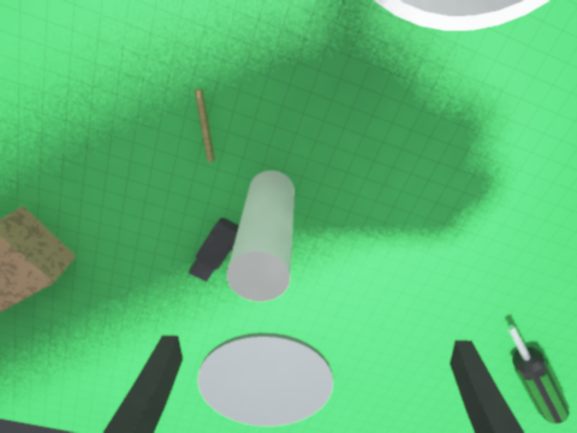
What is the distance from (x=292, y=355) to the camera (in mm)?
277

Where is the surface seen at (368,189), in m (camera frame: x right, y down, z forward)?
(0.043, -0.015, 0.217)

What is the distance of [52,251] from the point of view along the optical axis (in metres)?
0.23

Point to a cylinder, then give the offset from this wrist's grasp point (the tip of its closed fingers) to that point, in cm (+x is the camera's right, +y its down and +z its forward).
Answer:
[263, 239], offset (-2.0, -4.2, 0.2)

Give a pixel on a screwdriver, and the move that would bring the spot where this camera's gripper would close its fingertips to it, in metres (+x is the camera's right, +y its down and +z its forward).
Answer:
(539, 381), offset (0.155, 0.059, 0.105)

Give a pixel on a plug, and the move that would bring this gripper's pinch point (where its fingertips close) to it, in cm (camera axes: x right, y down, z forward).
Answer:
(214,249), offset (-5.1, -3.2, 7.5)

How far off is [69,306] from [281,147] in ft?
0.56

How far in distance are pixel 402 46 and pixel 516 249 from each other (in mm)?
138

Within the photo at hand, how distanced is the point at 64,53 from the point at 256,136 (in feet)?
0.30

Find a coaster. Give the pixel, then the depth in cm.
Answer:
(265, 379), 29.0 cm

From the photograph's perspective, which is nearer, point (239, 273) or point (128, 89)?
point (239, 273)

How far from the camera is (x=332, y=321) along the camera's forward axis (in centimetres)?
26.6

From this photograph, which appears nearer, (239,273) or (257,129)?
(239,273)

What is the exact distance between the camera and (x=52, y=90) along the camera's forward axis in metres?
0.20

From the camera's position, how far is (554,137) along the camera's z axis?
199 mm

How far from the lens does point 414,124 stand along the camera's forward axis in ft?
0.65

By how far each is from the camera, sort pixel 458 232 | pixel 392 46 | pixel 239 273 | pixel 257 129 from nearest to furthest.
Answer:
pixel 239 273 → pixel 392 46 → pixel 257 129 → pixel 458 232

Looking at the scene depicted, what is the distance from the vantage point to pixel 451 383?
0.29 m

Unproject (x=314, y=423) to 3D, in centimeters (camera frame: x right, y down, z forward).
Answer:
(2.1, 16.3, 32.1)

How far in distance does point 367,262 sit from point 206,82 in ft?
0.44

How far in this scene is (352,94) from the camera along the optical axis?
0.632 ft
